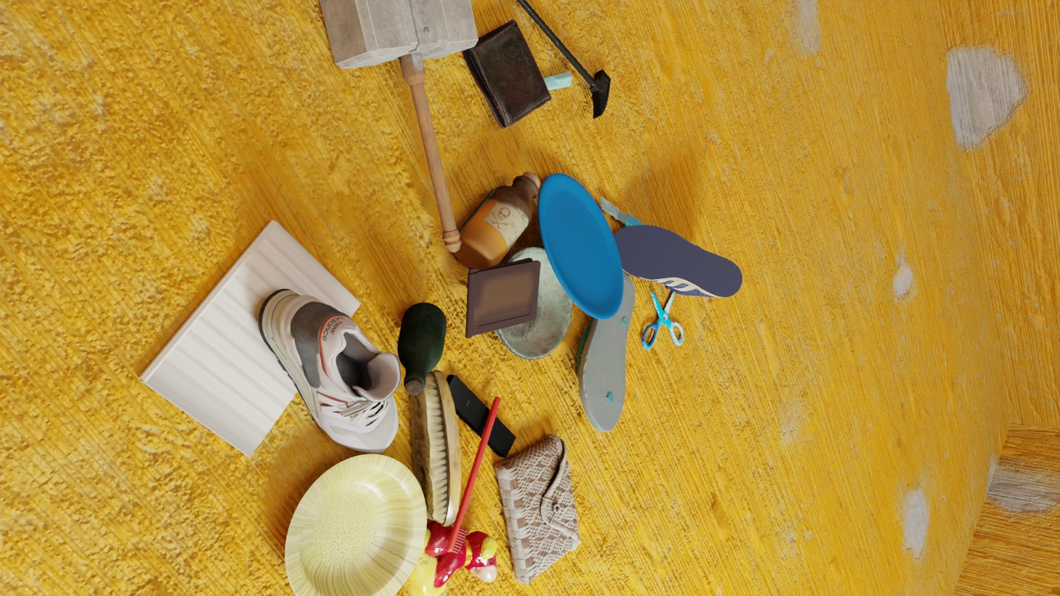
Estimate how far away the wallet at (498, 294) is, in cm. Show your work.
Opposite edges: (538, 262), (466, 336)
True span parallel to the image plane ≈ 13.4 cm
Span in pixels = sqrt((538 - 466)^2 + (336 - 262)^2) = 103 px
Focal length ≈ 760 px
Distance from the camera = focal length * true span / span in pixels = 760 * 13.4 / 103 = 98.9 cm
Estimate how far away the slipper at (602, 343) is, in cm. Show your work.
Opposite edges: (623, 273), (608, 430)
True span parallel to the image plane ≈ 24.6 cm
Span in pixels = sqrt((623 - 608)^2 + (430 - 273)^2) = 158 px
Distance from the camera = focal length * true span / span in pixels = 760 * 24.6 / 158 = 118.3 cm
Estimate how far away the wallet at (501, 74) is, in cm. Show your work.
Opposite edges: (486, 33), (527, 115)
True span parallel to the image plane ≈ 12.4 cm
Span in pixels = sqrt((527 - 486)^2 + (115 - 33)^2) = 92 px
Distance from the camera = focal length * true span / span in pixels = 760 * 12.4 / 92 = 102.4 cm
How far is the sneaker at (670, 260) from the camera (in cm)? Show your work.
Opposite edges: (614, 237), (741, 286)
True span parallel to the image plane ≈ 22.9 cm
Span in pixels = sqrt((741 - 614)^2 + (286 - 237)^2) = 136 px
Distance from the camera = focal length * true span / span in pixels = 760 * 22.9 / 136 = 128.0 cm
